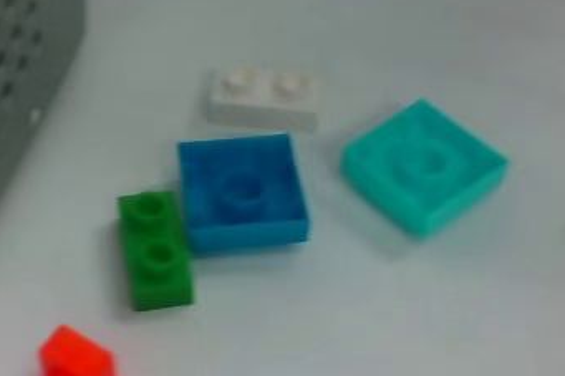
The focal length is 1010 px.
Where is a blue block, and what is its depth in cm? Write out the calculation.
Position in the image: (242, 191)
Edge pixels: (182, 200), (302, 185)
Apparent size = sqrt((302 - 182)^2 + (200 - 185)^2) = 121 px
Real size: about 3.2 cm
Distance = focal length * real size / apparent size = 1010 * 3.2 / 121 = 26.7 cm
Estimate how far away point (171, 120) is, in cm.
29.8
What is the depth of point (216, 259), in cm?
26.5
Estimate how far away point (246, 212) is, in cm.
26.4
